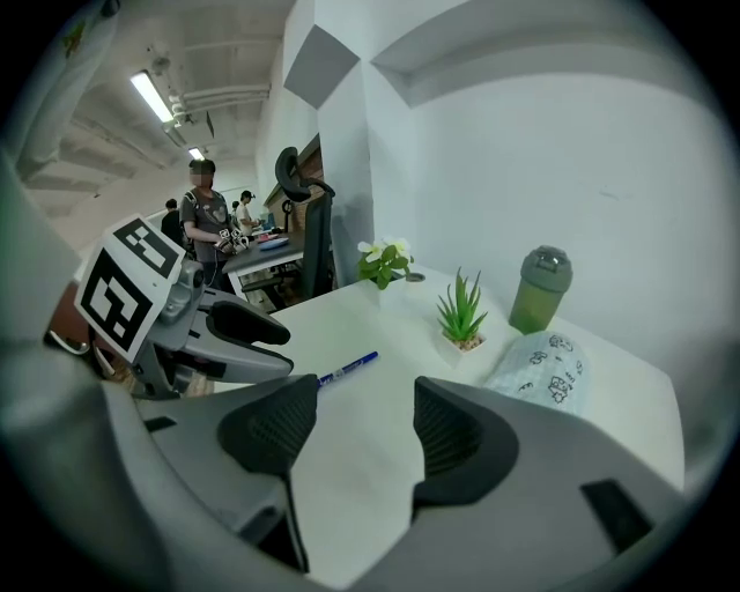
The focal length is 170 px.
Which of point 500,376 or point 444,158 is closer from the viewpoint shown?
point 500,376

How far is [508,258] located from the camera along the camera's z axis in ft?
1.349

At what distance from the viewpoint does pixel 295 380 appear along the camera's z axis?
0.261 ft

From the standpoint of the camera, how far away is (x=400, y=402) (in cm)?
18.8

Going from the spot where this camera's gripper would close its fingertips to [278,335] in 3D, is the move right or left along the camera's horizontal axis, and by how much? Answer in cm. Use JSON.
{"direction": "left", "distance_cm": 9.4}

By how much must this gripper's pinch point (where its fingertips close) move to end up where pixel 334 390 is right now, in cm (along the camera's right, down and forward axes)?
(-3.8, 7.4, 10.2)

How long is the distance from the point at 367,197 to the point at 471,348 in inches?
21.07

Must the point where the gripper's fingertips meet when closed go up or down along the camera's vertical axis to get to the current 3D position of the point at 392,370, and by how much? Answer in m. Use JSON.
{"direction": "down", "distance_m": 0.056}

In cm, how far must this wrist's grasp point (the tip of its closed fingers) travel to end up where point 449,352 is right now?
16.2

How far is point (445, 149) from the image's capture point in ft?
1.412

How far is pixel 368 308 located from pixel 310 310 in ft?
0.429

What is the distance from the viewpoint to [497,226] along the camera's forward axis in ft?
1.328

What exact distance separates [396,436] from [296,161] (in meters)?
0.780

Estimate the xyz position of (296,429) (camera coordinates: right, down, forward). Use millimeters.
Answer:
(-36, 68, 70)

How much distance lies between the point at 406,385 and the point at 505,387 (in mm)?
119

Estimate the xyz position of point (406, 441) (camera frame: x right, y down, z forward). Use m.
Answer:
(0.039, 0.155, 0.148)

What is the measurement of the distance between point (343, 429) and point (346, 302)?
0.275 meters

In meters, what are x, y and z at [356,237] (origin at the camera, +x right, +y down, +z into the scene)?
(-0.049, -0.221, 0.677)

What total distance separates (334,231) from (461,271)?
1.996 feet

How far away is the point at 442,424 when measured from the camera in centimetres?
6.2

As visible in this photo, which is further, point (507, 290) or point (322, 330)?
point (507, 290)

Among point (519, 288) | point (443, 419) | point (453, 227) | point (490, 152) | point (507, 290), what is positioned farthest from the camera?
point (453, 227)

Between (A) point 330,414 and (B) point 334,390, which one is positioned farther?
(B) point 334,390

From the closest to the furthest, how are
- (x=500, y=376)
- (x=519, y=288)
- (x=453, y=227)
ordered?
1. (x=500, y=376)
2. (x=519, y=288)
3. (x=453, y=227)

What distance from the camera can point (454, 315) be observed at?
0.200 metres

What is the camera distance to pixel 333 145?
591 mm

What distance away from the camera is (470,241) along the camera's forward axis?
493 mm
